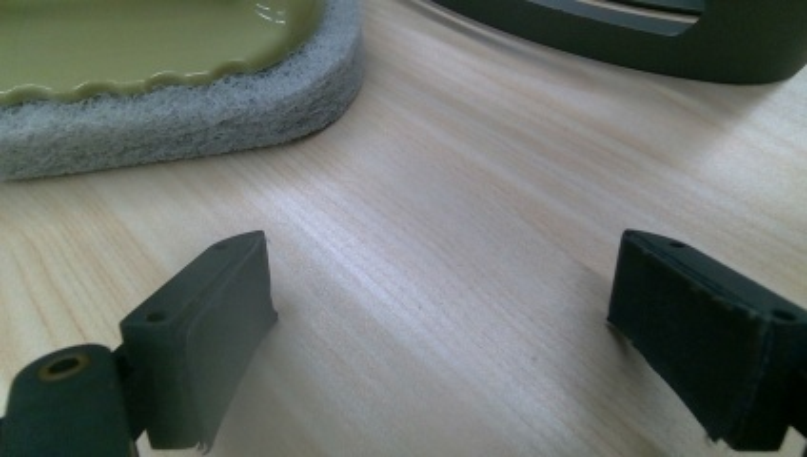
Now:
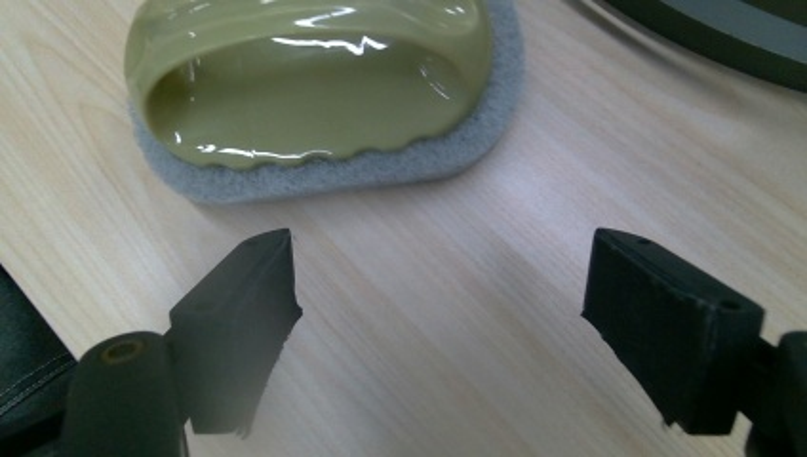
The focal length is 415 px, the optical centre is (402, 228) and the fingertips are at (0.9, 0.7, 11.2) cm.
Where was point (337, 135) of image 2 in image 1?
[128, 63]
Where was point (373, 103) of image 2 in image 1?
[178, 25]
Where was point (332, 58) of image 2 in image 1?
out of view
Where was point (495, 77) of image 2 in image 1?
[327, 12]
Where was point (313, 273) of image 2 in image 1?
[83, 264]
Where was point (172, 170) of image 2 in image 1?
out of view
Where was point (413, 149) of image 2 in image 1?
[224, 81]
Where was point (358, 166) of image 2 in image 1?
[153, 100]
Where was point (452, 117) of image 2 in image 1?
[272, 42]
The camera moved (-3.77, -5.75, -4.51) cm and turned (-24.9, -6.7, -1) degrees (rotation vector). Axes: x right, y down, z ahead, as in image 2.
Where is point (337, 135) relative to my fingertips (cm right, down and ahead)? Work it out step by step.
Match in image 1: (128, 63)
Lens distortion: small
Corrected for the turn = (128, 63) rotated by (24.9, 6.7, 1) degrees = (123, -188)
Disparity in y = -188 - 135 = -323 px
Pixels from centre = -188 - 228 = -416 px
Depth = (focal length · move down - pixels from centre · move ahead) / disparity = (415 · (-5.75) - (-416) · (-4.51)) / (-323) = (-2386.25 - 1876.16) / (-323) = -4262.41 / (-323) = 13.2 cm
Right of the camera = (x - centre x) · depth / focal length = (337 - 402) · 13.2 / 415 = -2.1 cm
Down from the camera = (y - centre y) · depth / focal length = (135 - 228) · 13.2 / 415 = -3.0 cm
From the fingertips = (right, down, depth) - fingertips = (-2.1, -3.0, 13.2) - (0.9, 0.7, 11.2) = (-3.0, -3.7, 2.0) cm
If I closed now, would that point be between the fingertips? no
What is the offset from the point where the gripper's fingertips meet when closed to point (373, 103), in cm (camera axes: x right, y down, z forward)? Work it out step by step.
Match in image 1: (178, 25)
Lens distortion: small
Corrected for the turn = (178, 25) rotated by (24.9, 6.7, 1) degrees = (169, -260)
Disparity in y = -260 - 103 = -363 px
Pixels from centre = -260 - 228 = -488 px
Depth = (focal length · move down - pixels from centre · move ahead) / disparity = (415 · (-5.75) - (-488) · (-4.51)) / (-363) = (-2386.25 - 2200.88) / (-363) = -4587.13 / (-363) = 12.6 cm
Right of the camera = (x - centre x) · depth / focal length = (373 - 402) · 12.6 / 415 = -0.9 cm
Down from the camera = (y - centre y) · depth / focal length = (103 - 228) · 12.6 / 415 = -3.8 cm
From the fingertips = (right, down, depth) - fingertips = (-0.9, -3.8, 12.6) - (0.9, 0.7, 11.2) = (-1.8, -4.5, 1.4) cm
If I closed now, would that point be between the fingertips? no
